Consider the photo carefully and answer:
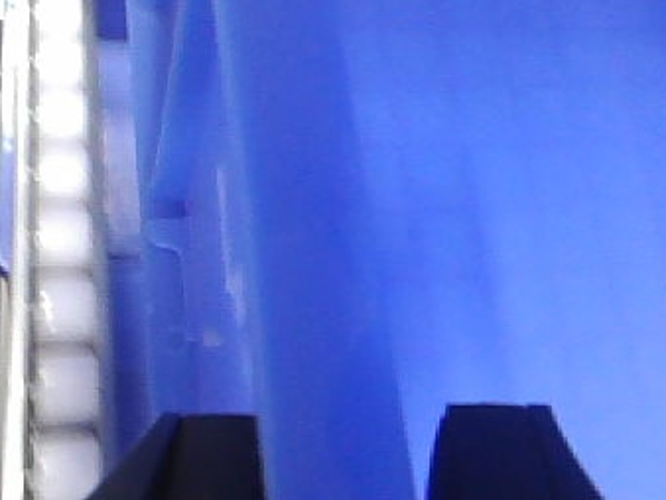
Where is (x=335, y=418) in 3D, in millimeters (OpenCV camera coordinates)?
(0, 19, 110)

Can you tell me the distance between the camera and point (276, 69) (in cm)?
12.3

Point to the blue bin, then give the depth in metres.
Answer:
(617,252), 0.299 metres

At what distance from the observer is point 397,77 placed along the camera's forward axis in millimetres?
324

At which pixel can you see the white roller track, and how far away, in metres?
(62, 252), 0.409 metres

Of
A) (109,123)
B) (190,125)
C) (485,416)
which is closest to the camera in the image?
(485,416)

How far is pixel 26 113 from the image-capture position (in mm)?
450

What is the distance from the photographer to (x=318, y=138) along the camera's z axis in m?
0.123

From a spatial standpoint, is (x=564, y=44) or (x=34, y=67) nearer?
(x=564, y=44)

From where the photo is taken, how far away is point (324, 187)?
120mm

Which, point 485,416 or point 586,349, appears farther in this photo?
point 586,349

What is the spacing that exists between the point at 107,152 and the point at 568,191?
0.733ft

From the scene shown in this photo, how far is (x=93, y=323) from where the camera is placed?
0.393 m

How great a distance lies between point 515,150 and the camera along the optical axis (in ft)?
1.007

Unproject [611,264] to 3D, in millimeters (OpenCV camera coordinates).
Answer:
(85, 4, 299)

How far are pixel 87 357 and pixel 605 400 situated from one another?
0.663 feet

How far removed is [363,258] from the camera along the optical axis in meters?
0.121
